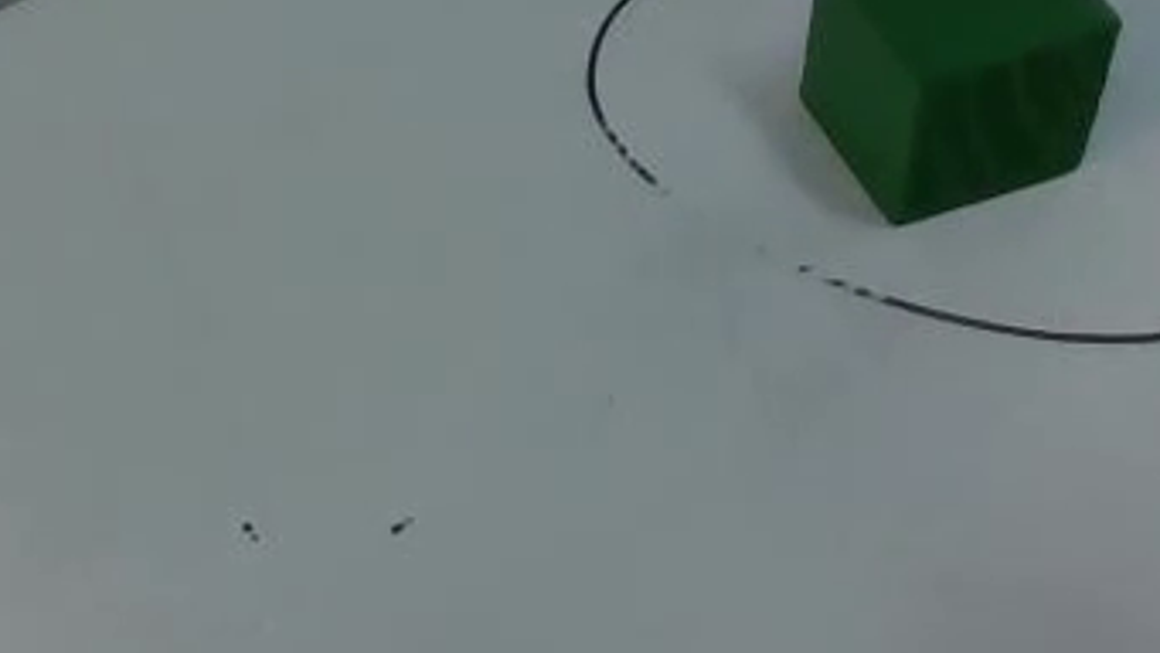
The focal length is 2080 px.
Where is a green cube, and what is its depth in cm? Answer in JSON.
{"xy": [957, 49], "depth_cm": 46.6}
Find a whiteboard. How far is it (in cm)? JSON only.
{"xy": [430, 542], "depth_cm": 45.5}
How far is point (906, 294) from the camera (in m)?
0.49
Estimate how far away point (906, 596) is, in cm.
43.3
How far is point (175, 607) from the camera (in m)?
0.45
